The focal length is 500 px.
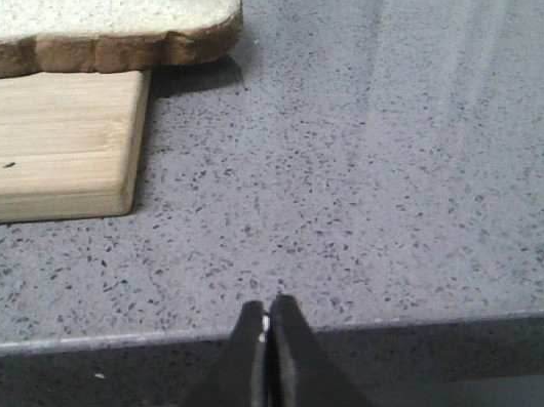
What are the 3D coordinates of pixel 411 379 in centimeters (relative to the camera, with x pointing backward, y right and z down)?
(-16.6, 4.5, 5.7)

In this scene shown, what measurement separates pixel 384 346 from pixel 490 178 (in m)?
0.091

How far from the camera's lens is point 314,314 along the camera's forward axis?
15.5 centimetres

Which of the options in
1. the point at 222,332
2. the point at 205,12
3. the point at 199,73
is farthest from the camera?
the point at 199,73

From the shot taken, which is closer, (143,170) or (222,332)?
(222,332)

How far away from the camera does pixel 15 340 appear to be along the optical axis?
146 mm

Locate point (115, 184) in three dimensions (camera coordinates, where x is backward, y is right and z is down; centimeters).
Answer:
(-17.9, -5.6, -0.7)

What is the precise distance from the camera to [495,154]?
0.219 m

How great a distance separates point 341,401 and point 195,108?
0.193 meters

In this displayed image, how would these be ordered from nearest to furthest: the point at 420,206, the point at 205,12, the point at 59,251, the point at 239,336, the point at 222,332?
the point at 239,336 < the point at 222,332 < the point at 59,251 < the point at 420,206 < the point at 205,12

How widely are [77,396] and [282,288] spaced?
0.071 metres

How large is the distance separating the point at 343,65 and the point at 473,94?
2.77 inches

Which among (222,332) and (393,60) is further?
(393,60)

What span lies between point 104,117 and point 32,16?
0.080 metres

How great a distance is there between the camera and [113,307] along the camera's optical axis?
15.5cm

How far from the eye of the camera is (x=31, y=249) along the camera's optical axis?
0.566 feet

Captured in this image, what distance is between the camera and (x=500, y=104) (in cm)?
25.1

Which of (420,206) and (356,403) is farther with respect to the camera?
(420,206)

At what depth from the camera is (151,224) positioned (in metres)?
0.184

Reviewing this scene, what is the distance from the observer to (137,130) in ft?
0.691

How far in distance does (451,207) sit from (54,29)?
0.193 metres

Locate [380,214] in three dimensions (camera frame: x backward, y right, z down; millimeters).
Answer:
(-189, 40, 4)

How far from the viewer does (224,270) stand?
16.7 centimetres
